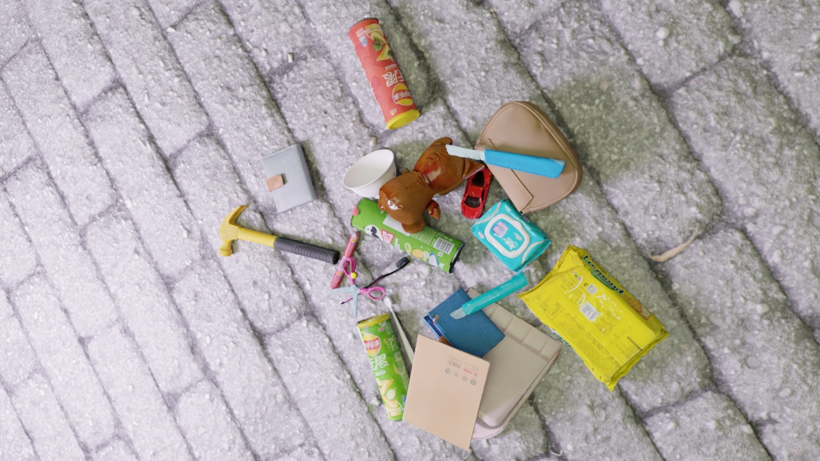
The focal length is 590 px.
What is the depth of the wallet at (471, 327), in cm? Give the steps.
Opposite edges: (441, 302), (487, 353)
Physical span ≈ 13.4 cm
Apparent span = √((487 - 441)² + (353 - 302)²) = 69 px
Depth = focal length × physical span / apparent span = 590 × 13.4 / 69 = 114.6 cm
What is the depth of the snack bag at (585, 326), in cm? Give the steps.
Opposite edges: (549, 272), (638, 361)
Physical span ≈ 23.5 cm
Apparent span = √((638 - 549)² + (361 - 272)²) = 126 px
Depth = focal length × physical span / apparent span = 590 × 23.5 / 126 = 110.0 cm
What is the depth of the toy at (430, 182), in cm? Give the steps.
Opposite edges: (451, 139), (383, 211)
Physical span ≈ 19.2 cm
Apparent span = √((451 - 383)² + (211 - 139)²) = 99 px
Depth = focal length × physical span / apparent span = 590 × 19.2 / 99 = 114.4 cm
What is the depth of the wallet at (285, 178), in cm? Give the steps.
Opposite edges: (279, 150), (298, 205)
Physical span ≈ 12.9 cm
Apparent span = √((298 - 279)² + (205 - 150)²) = 58 px
Depth = focal length × physical span / apparent span = 590 × 12.9 / 58 = 131.2 cm
